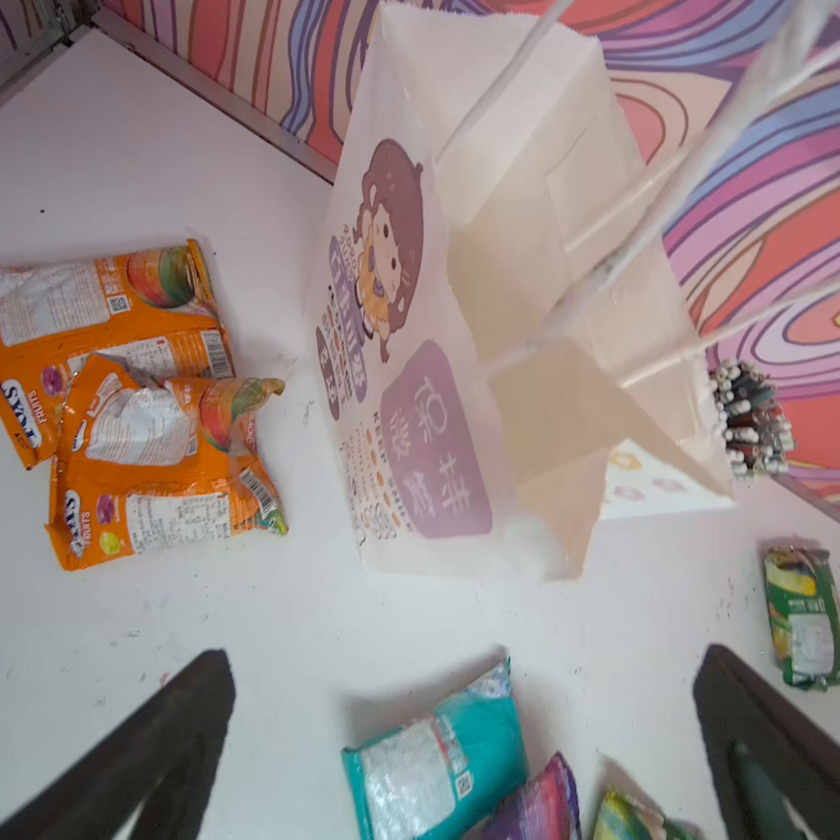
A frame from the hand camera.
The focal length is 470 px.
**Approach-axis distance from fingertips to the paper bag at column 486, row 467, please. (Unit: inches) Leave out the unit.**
3

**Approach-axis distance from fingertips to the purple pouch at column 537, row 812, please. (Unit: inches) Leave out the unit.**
4

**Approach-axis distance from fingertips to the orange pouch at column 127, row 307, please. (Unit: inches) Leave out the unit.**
11

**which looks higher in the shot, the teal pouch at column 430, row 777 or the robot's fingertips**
the robot's fingertips

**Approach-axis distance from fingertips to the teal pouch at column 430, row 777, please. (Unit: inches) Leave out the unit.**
5

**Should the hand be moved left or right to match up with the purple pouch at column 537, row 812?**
right

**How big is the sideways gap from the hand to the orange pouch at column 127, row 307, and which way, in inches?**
left by 9

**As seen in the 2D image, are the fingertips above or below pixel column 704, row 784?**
above

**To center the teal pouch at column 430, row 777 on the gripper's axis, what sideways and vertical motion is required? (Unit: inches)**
left by 1; down by 11

